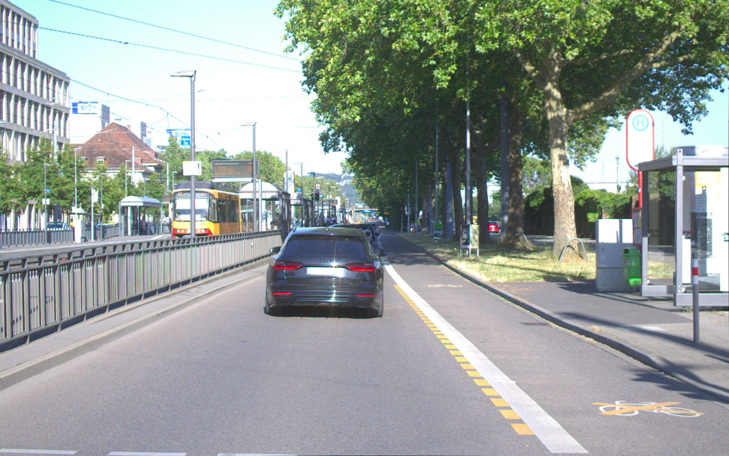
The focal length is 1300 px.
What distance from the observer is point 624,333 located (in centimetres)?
1727

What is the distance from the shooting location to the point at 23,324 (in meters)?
13.8

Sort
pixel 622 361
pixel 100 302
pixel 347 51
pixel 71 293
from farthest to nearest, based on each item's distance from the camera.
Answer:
pixel 347 51, pixel 100 302, pixel 71 293, pixel 622 361

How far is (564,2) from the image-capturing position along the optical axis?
3045 centimetres

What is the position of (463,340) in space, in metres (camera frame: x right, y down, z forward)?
(1.30, 1.49, 16.70)

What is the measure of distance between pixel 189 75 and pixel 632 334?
14721 mm

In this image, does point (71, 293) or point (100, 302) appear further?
point (100, 302)

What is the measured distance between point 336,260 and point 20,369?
8.04 metres

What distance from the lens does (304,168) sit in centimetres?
6418

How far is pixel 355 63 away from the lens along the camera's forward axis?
3706 centimetres

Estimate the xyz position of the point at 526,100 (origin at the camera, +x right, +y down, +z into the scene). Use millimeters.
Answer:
(6837, -5067, 54106)

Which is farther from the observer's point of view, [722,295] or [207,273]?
[207,273]

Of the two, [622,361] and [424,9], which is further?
[424,9]

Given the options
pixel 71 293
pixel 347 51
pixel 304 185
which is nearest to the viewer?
pixel 71 293

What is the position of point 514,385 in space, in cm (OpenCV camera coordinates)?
(143, 152, 1223)

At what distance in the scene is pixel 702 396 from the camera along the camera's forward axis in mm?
11875

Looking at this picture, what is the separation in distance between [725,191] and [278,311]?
9289 millimetres

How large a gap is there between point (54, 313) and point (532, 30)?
26007 millimetres

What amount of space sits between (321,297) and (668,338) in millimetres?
5419

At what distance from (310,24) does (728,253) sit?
76.6 ft

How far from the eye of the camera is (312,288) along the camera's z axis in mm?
19544

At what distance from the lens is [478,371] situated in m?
13.4

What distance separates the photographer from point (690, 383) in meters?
12.8
